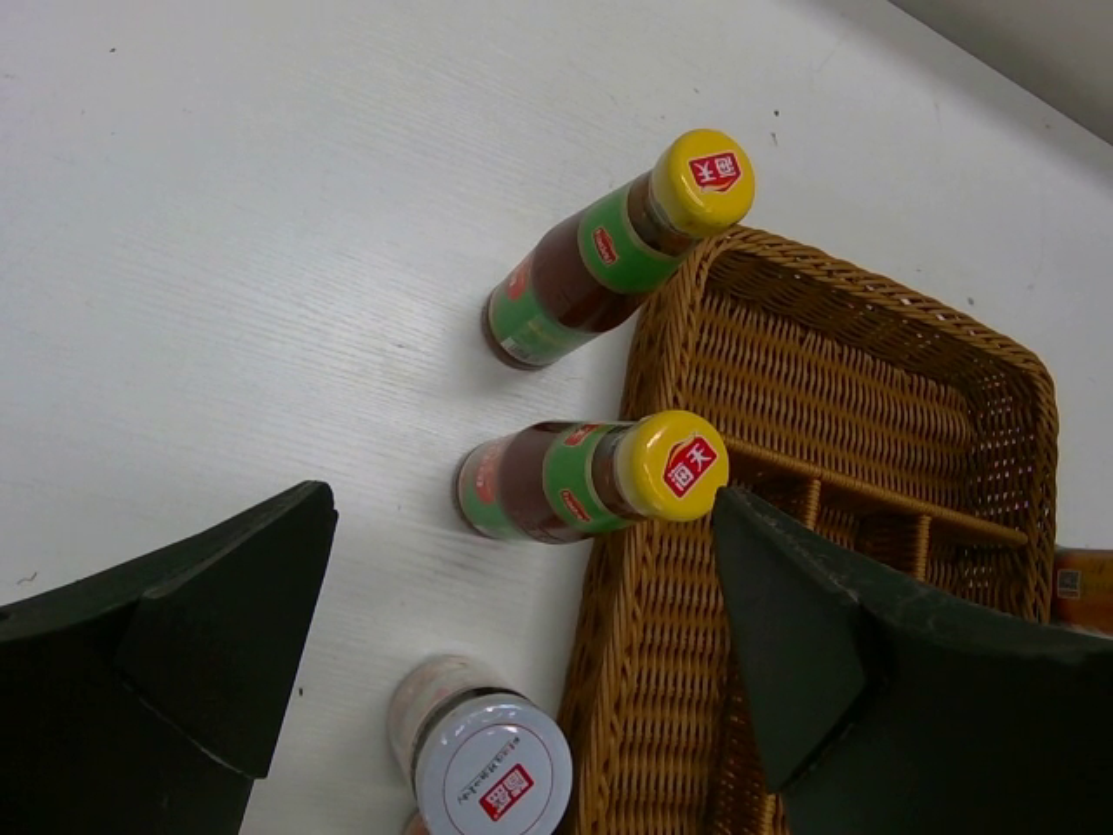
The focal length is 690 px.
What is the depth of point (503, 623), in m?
0.366
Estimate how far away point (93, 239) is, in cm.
32.2
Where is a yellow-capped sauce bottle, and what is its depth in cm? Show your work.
Location: (597, 265)
Endpoints: (583, 209), (651, 290)
Span in the image = √((651 - 583)² + (290 - 209)²) = 106 px
Physical span ≈ 4.2 cm
Depth = focal length · physical span / span in the image = 690 · 4.2 / 106 = 27.3 cm
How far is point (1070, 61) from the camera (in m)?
0.572
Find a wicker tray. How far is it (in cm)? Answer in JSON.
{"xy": [866, 407], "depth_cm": 46.5}
